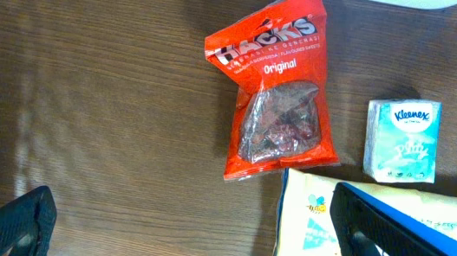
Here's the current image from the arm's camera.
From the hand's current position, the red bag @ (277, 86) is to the right.
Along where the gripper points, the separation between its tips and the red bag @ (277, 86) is 13.9 cm.
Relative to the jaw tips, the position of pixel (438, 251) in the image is lower.
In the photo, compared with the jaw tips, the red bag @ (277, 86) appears higher.
